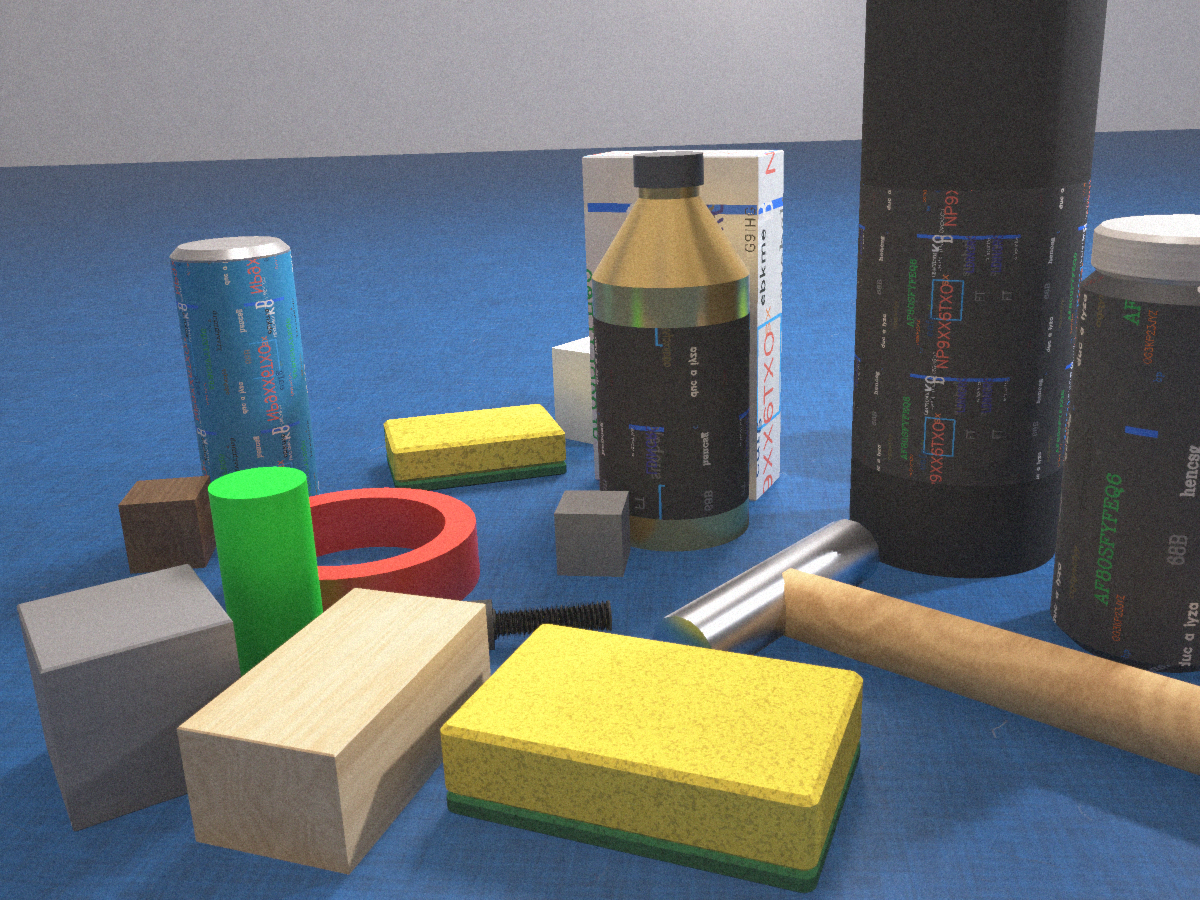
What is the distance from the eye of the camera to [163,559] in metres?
0.502

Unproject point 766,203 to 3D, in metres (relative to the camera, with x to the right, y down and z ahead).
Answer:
(0.076, -0.113, 0.524)

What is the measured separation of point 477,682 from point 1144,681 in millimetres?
204

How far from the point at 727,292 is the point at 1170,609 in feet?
0.672

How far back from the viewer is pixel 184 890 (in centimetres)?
30.1

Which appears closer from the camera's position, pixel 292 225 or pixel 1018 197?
pixel 1018 197

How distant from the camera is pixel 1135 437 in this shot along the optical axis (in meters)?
0.366

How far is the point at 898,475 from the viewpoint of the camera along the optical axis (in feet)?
1.531

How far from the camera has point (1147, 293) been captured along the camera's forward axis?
13.98 inches

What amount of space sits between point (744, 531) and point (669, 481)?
51 mm

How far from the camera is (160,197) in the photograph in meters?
2.345

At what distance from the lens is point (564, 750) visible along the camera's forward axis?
0.307 metres

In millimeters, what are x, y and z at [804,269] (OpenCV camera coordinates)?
(215, -190, 1204)

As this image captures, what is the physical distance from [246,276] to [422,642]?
9.00 inches

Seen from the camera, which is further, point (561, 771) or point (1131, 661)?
point (1131, 661)

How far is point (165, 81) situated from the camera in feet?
11.524

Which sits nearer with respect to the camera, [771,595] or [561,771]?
[561,771]
